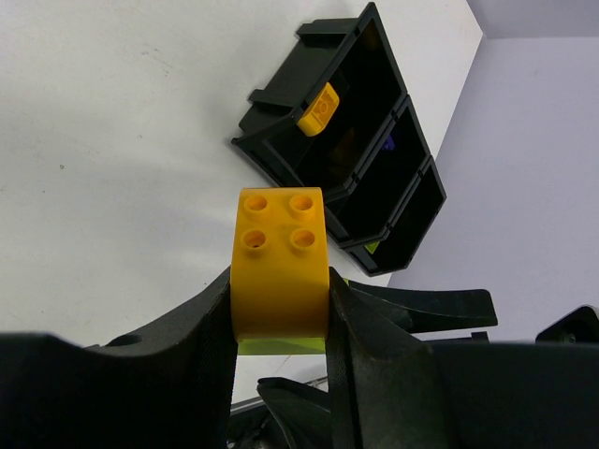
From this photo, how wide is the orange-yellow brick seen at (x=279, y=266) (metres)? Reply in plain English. Width-wise, the orange-yellow brick seen at (x=279, y=266) comes in at 0.032 m.
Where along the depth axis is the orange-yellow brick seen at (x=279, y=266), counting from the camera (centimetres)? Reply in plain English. The distance from the camera to the orange-yellow brick seen at (x=279, y=266) is 12.2 cm.
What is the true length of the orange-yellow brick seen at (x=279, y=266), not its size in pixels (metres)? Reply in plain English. The object referred to as the orange-yellow brick seen at (x=279, y=266) is roughly 0.056 m long.
